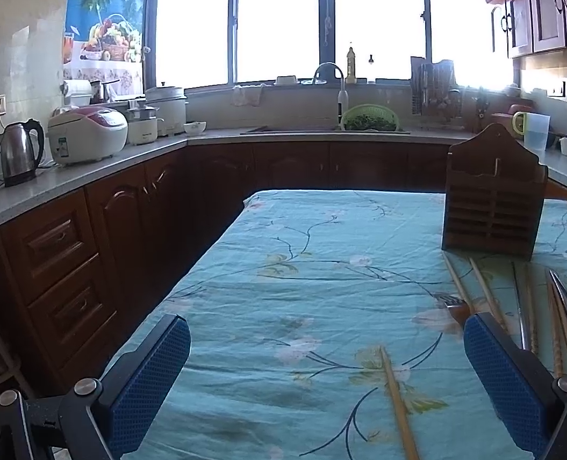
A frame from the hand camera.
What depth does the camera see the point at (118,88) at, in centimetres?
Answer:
The camera is 186.8 cm from the point at (118,88).
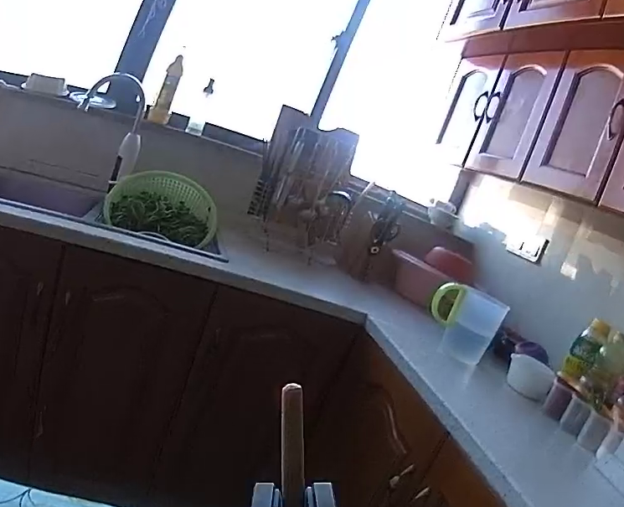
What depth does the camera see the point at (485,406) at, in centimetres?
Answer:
The camera is 96.0 cm from the point at (485,406).
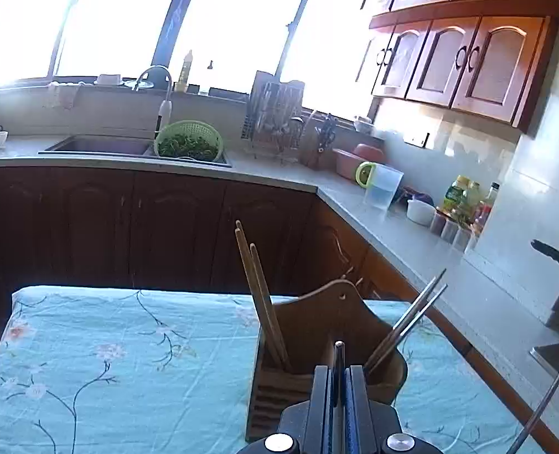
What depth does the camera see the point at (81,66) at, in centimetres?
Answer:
The camera is 161.4 cm from the point at (81,66).
